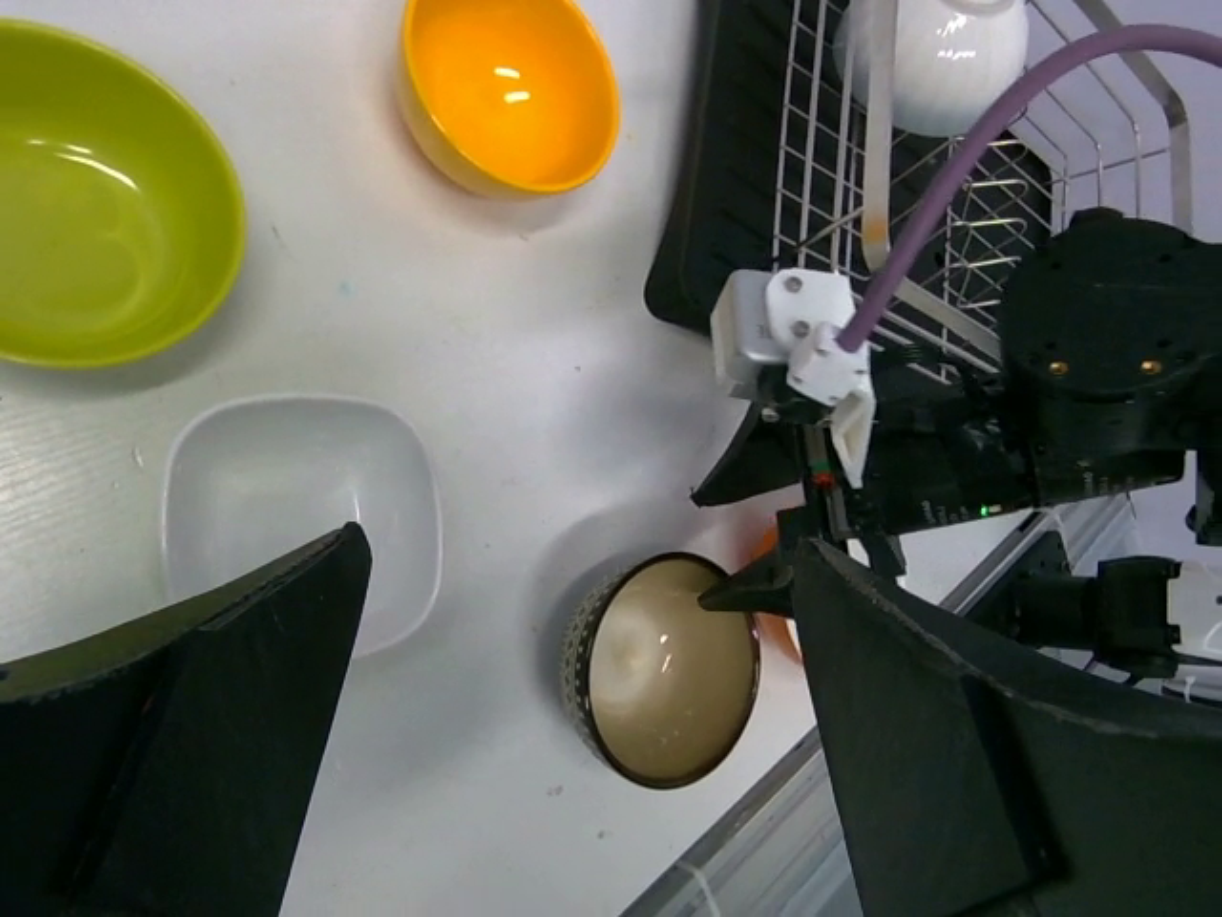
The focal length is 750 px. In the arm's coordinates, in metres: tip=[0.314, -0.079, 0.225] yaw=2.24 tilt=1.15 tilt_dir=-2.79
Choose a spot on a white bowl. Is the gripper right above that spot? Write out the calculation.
White bowl: pixel (270, 472)
Going straight down, the gripper lands at: (313, 566)
Gap right in the image ≈ -0.023 m
Gap up in the image ≈ 0.039 m
Image right, in the arm's axes = (cos(yaw), sin(yaw)) = (cos(2.24), sin(2.24)) = (-0.620, 0.784)
Image up, in the arm's axes = (-sin(yaw), cos(yaw)) = (-0.784, -0.620)
Move = gap right × image right + gap up × image up = -0.023 × (-0.620, 0.784) + 0.039 × (-0.784, -0.620) = (-0.016, -0.042) m
Target = tip + move = (0.314, -0.079) + (-0.016, -0.042) = (0.298, -0.121) m
Distance to move = √((-0.016)² + (-0.042)²) = 0.045 m
Lined up (within 0.02 m)? 0.045 ≥ 0.02, so no
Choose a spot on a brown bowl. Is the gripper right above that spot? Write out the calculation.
Brown bowl: pixel (659, 679)
Going straight down, the gripper lands at: (313, 566)
Gap right in the image ≈ 0.187 m
Gap up in the image ≈ -0.056 m
Image right, in the arm's axes = (cos(yaw), sin(yaw)) = (cos(2.24), sin(2.24)) = (-0.620, 0.784)
Image up, in the arm's axes = (-sin(yaw), cos(yaw)) = (-0.784, -0.620)
Move = gap right × image right + gap up × image up = 0.187 × (-0.620, 0.784) + (-0.056) × (-0.784, -0.620) = (-0.072, 0.181) m
Target = tip + move = (0.314, -0.079) + (-0.072, 0.181) = (0.242, 0.102) m
Distance to move = √((-0.072)² + 0.181²) = 0.195 m
Lined up (within 0.02 m)? 0.195 ≥ 0.02, so no
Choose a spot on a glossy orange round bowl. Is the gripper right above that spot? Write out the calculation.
Glossy orange round bowl: pixel (506, 81)
Going straight down, the gripper lands at: (313, 566)
Gap right in the image ≈ 0.068 m
Gap up in the image ≈ 0.246 m
Image right, in the arm's axes = (cos(yaw), sin(yaw)) = (cos(2.24), sin(2.24)) = (-0.620, 0.784)
Image up, in the arm's axes = (-sin(yaw), cos(yaw)) = (-0.784, -0.620)
Move = gap right × image right + gap up × image up = 0.068 × (-0.620, 0.784) + 0.246 × (-0.784, -0.620) = (-0.235, -0.099) m
Target = tip + move = (0.314, -0.079) + (-0.235, -0.099) = (0.079, -0.178) m
Distance to move = √((-0.235)² + (-0.099)²) = 0.255 m
Lined up (within 0.02 m)? 0.255 ≥ 0.02, so no
